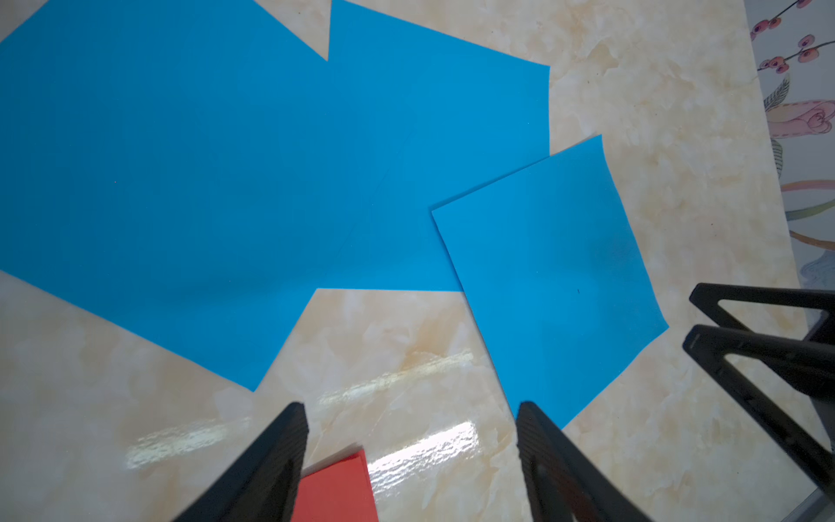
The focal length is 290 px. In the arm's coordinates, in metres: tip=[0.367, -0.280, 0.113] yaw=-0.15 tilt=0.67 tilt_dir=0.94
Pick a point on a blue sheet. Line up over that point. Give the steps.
Blue sheet: at (198, 155)
Where the gripper would land: (361, 355)
Gap right in the picture ~ -0.096 m
Gap up in the picture ~ 0.113 m
Picture right, in the arm's axes = (cos(yaw), sin(yaw)) = (cos(-0.15), sin(-0.15)) = (0.989, -0.149)
Picture up, in the arm's axes = (-sin(yaw), cos(yaw)) = (0.149, 0.989)
Move = gap right * picture right + gap up * picture up = -0.096 * (0.989, -0.149) + 0.113 * (0.149, 0.989) = (-0.078, 0.126) m
Goal = tip + move = (0.367, -0.280) + (-0.078, 0.126) = (0.289, -0.154) m
Length of the move = sqrt((-0.078)**2 + 0.126**2) = 0.148 m
Lined up before moving (within 0.02 m)? 0.148 >= 0.02, so no
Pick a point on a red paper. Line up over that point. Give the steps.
Red paper: at (335, 495)
Where the gripper would land: (361, 355)
Gap right in the picture ~ -0.015 m
Gap up in the picture ~ -0.077 m
Picture right, in the arm's axes = (cos(yaw), sin(yaw)) = (cos(-0.15), sin(-0.15)) = (0.989, -0.149)
Picture up, in the arm's axes = (-sin(yaw), cos(yaw)) = (0.149, 0.989)
Move = gap right * picture right + gap up * picture up = -0.015 * (0.989, -0.149) + (-0.077) * (0.149, 0.989) = (-0.026, -0.074) m
Goal = tip + move = (0.367, -0.280) + (-0.026, -0.074) = (0.341, -0.354) m
Length of the move = sqrt((-0.026)**2 + (-0.074)**2) = 0.078 m
Lined up before moving (within 0.02 m)? 0.078 >= 0.02, so no
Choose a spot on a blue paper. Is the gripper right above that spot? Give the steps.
Blue paper: at (540, 243)
Where the gripper would land: (361, 355)
Gap right in the picture ~ 0.150 m
Gap up in the picture ~ 0.074 m
Picture right, in the arm's axes = (cos(yaw), sin(yaw)) = (cos(-0.15), sin(-0.15)) = (0.989, -0.149)
Picture up, in the arm's axes = (-sin(yaw), cos(yaw)) = (0.149, 0.989)
Move = gap right * picture right + gap up * picture up = 0.150 * (0.989, -0.149) + 0.074 * (0.149, 0.989) = (0.159, 0.051) m
Goal = tip + move = (0.367, -0.280) + (0.159, 0.051) = (0.526, -0.229) m
Length of the move = sqrt(0.159**2 + 0.051**2) = 0.167 m
Lined up (within 0.02 m)? 0.167 >= 0.02, so no
